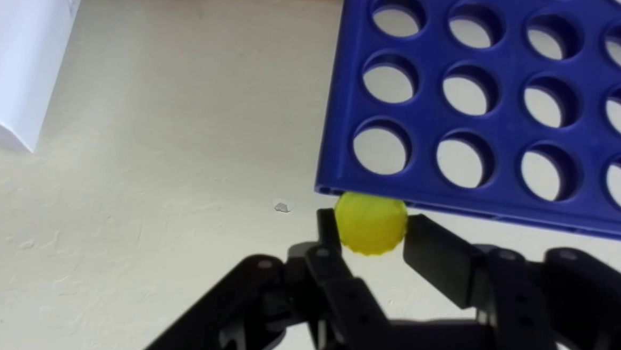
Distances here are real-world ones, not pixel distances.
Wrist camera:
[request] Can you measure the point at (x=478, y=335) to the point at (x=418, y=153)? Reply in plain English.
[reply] Roughly 87mm.
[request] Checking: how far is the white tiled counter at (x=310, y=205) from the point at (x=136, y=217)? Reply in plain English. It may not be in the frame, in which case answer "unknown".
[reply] unknown
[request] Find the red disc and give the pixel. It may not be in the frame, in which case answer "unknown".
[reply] unknown
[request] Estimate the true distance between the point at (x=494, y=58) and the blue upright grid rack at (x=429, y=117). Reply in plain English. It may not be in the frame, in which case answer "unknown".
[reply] That's roughly 43mm.
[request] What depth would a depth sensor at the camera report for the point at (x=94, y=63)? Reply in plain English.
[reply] Approximately 396mm.
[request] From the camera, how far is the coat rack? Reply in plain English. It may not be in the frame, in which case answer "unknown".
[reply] unknown
